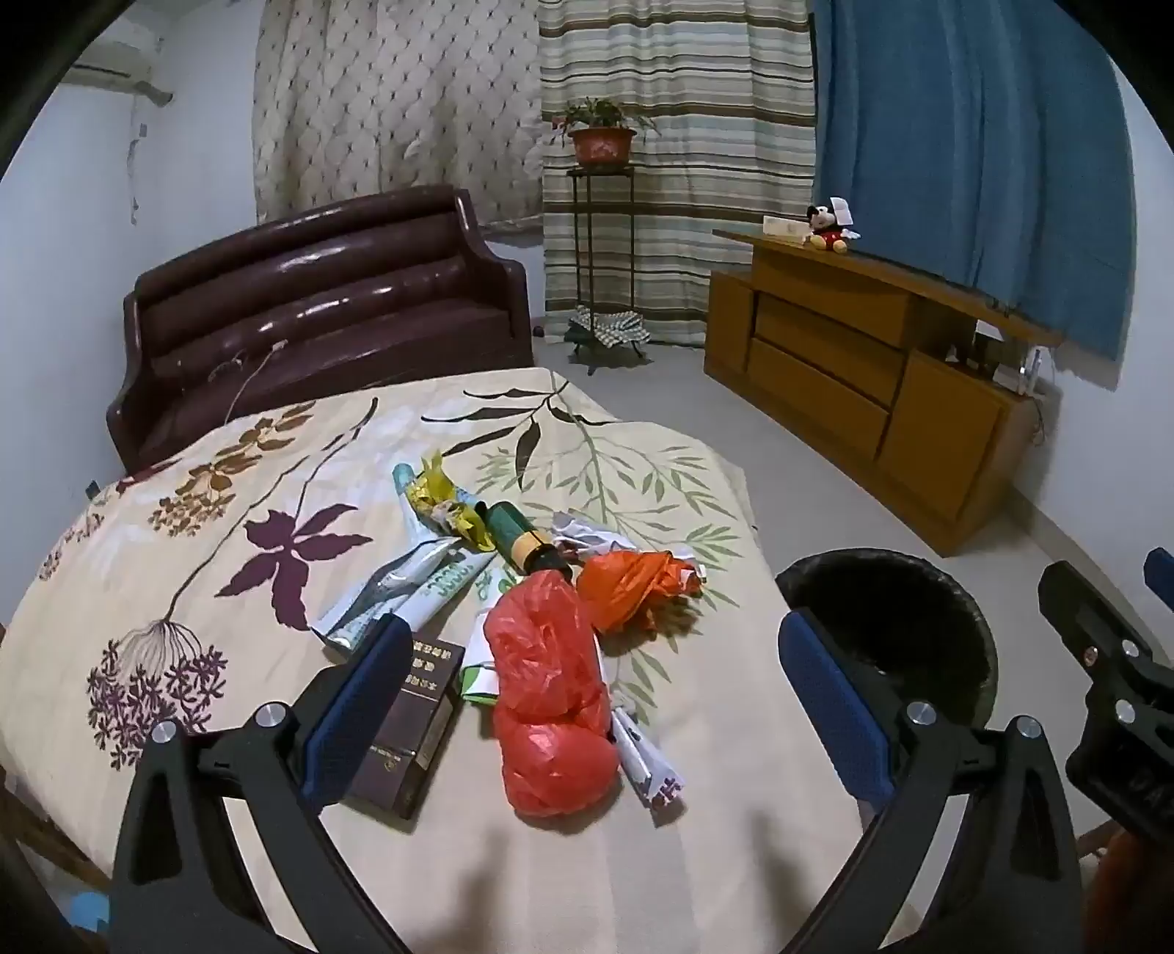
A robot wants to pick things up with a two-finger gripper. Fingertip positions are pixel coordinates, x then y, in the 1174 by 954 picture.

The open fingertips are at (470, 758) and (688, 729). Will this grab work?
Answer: Yes

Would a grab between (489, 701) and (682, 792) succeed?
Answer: No

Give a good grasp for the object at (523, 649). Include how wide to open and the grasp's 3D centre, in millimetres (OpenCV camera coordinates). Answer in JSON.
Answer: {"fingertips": [[464, 685], [632, 680]], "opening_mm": 69, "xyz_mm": [-19, 77, 170]}

